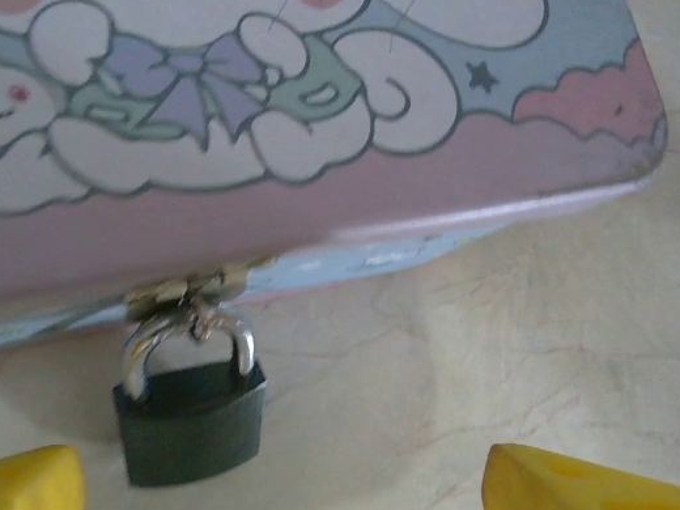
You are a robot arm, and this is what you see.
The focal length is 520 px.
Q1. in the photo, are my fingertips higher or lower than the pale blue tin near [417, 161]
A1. lower

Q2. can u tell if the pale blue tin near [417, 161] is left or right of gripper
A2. right

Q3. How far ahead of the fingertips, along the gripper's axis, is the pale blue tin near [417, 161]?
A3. roughly 7 mm

